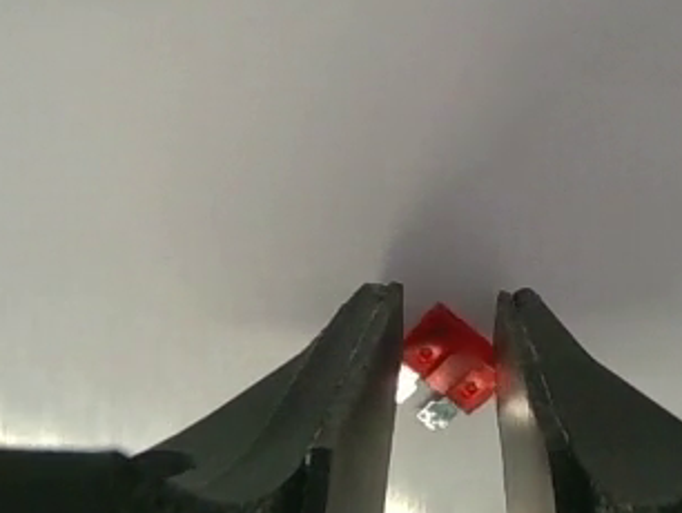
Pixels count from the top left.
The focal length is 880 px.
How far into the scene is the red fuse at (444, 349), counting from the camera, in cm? 15.1 cm
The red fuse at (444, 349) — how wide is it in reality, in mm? 13 mm
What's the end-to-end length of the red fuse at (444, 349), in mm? 18 mm
